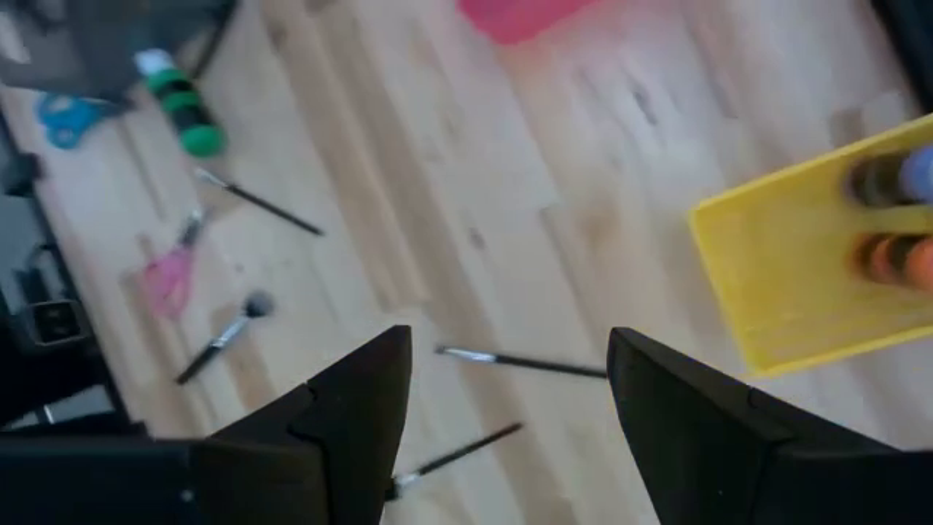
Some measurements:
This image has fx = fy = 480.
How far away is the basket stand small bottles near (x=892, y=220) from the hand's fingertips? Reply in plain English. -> My estimate: 33.6 cm.
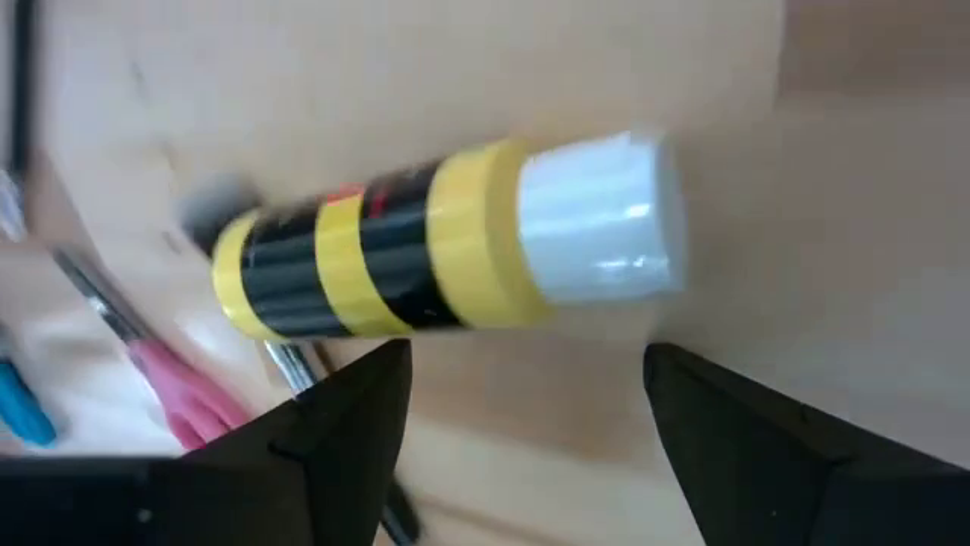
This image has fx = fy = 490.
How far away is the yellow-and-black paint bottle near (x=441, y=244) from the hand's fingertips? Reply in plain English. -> My estimate: 4.1 cm.
